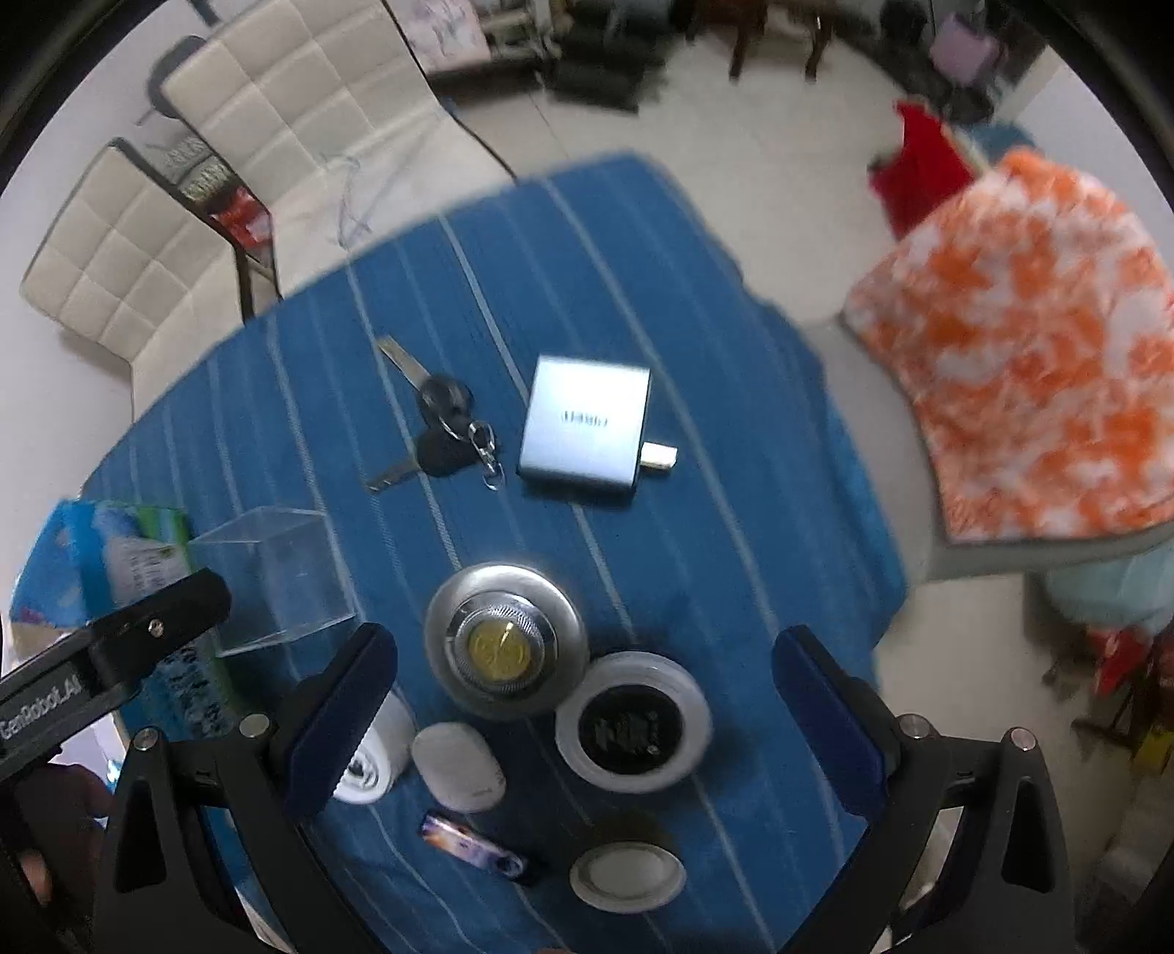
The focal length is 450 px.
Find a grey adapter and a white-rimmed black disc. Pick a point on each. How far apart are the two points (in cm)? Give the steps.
Grey adapter: at (584, 426), depth ≈ 19.6 cm
White-rimmed black disc: at (633, 723), depth ≈ 18.9 cm
Difference across the image ≈ 13.8 cm
Depth difference = 19.6 - 18.9 = 0.7 cm
Distance = √(difference across the image² + depth difference²) = √(13.8² + 0.7²) = 13.8 cm
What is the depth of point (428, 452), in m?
0.224
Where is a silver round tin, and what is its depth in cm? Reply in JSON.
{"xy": [507, 646], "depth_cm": 16.8}
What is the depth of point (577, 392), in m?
0.197
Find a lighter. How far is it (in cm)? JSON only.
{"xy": [478, 845], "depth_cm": 20.6}
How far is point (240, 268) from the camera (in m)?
0.614
